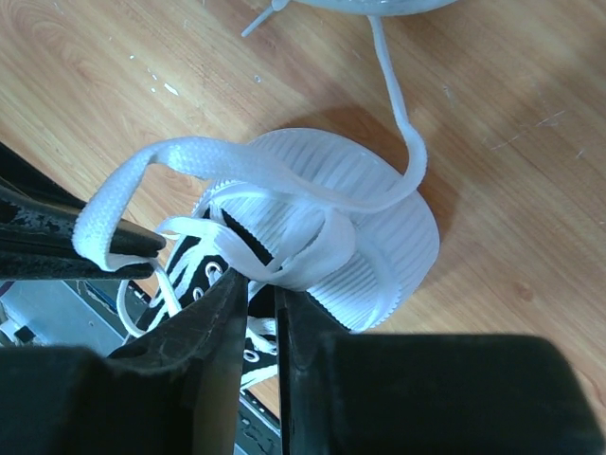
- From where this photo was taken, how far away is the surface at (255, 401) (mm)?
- About 362 mm
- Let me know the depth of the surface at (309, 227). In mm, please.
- About 127 mm
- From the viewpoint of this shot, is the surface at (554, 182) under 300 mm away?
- Yes
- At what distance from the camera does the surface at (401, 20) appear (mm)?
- About 127 mm
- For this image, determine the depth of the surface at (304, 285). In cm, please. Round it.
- About 12 cm
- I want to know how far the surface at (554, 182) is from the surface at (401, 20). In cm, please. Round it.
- About 7 cm
